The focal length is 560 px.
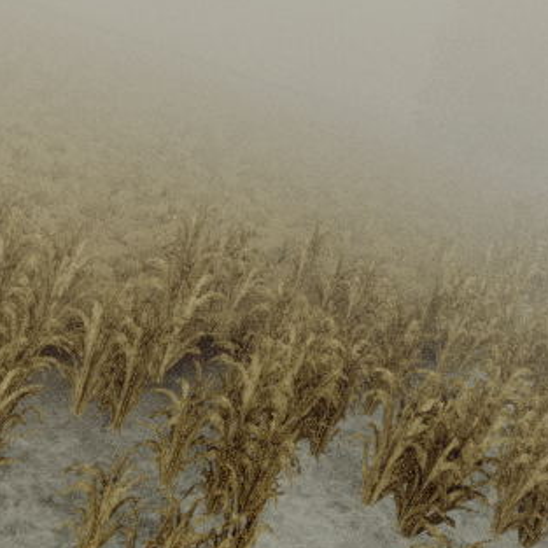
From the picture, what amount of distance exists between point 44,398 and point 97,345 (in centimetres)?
104

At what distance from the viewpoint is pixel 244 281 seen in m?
9.33

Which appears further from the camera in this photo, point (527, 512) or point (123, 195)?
point (123, 195)

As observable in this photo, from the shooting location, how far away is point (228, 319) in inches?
379

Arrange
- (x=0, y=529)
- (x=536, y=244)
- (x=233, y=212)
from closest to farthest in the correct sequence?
(x=0, y=529) < (x=233, y=212) < (x=536, y=244)

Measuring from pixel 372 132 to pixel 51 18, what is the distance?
2657cm

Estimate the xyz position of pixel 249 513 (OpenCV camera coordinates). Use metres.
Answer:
(-0.15, 1.83, 4.86)

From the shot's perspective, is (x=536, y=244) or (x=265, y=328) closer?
(x=265, y=328)

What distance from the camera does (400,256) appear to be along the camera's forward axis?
55.3ft

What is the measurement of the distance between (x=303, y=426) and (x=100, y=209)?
255 inches

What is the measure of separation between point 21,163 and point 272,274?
20.4 feet

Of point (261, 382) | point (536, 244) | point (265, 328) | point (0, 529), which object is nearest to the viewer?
point (0, 529)

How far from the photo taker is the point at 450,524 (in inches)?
276

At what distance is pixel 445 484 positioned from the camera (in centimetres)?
686

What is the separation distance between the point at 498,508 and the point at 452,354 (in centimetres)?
367

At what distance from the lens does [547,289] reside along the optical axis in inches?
648

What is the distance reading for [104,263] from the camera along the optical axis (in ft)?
31.6

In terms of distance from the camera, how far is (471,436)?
7.02 m

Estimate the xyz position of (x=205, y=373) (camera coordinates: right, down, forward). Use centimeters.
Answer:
(-95, 139, 885)

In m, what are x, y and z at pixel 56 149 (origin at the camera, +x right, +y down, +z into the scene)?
(-5.78, -3.46, 15.46)

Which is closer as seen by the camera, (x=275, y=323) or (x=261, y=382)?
(x=261, y=382)

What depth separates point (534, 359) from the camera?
11.1 m
